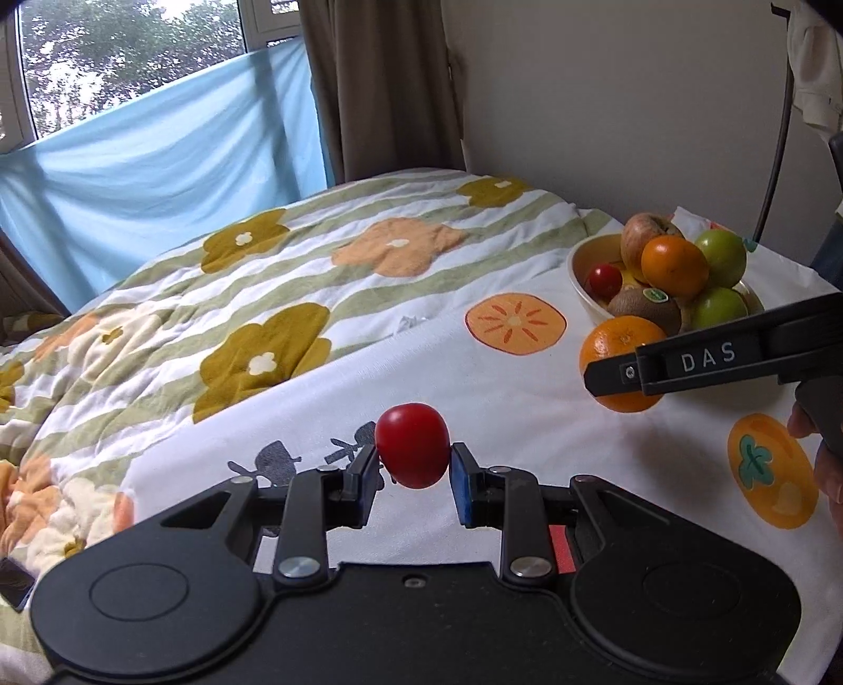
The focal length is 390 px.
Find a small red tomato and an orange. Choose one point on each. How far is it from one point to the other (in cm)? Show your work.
Small red tomato: at (411, 433), depth ≈ 14.1 cm
Orange: at (674, 265), depth ≈ 24.9 cm
Difference across the image ≈ 22.7 cm
Depth difference = 24.9 − 14.1 = 10.8 cm
Total distance = √(difference across the image² + depth difference²) = √(22.7² + 10.8²) = 25.1 cm
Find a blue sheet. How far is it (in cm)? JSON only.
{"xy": [221, 146], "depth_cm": 113.4}
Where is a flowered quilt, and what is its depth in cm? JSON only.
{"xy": [232, 315], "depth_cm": 73.0}
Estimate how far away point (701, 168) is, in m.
0.670
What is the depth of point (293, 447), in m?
0.252
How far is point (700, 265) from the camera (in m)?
0.246
